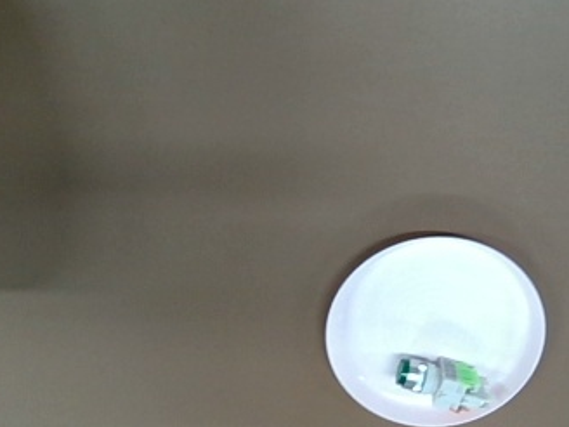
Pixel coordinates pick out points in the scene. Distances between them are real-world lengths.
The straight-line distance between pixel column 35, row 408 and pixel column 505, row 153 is 48.4 cm.
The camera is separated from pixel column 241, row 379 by 61.0 cm.
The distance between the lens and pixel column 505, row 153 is 51.1 cm.
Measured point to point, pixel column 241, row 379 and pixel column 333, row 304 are 12.2 cm apart.
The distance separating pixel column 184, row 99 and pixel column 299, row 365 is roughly 24.8 cm.
